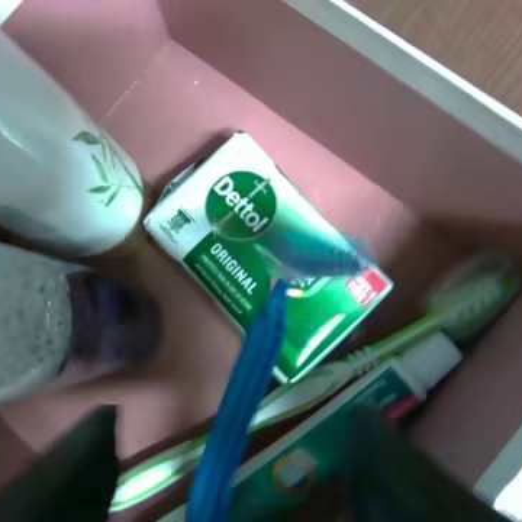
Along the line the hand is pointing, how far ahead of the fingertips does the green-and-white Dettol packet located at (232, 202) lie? Roughly 10.5 centimetres.
